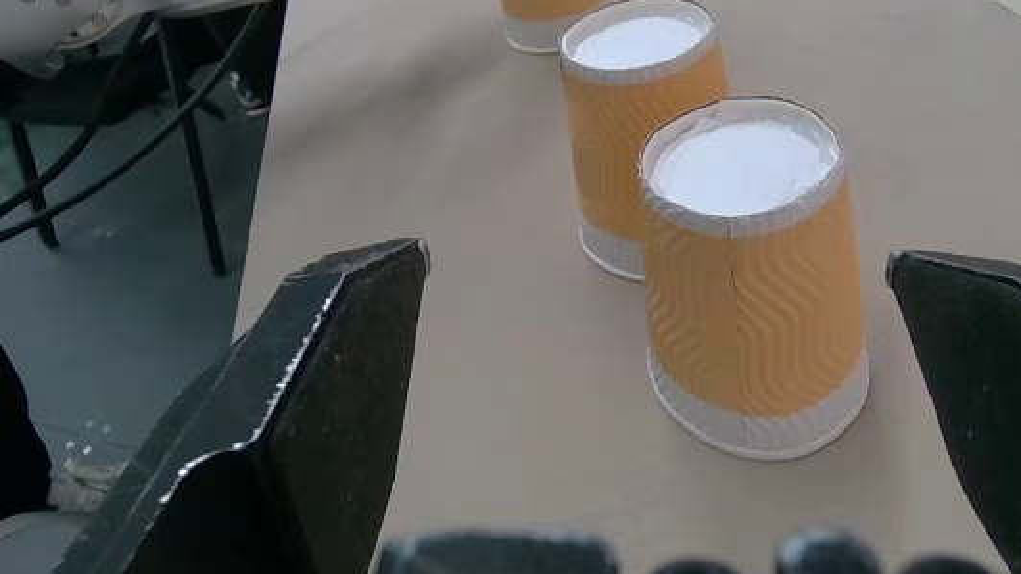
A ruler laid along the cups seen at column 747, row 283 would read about 104mm.
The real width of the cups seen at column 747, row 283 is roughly 57mm.
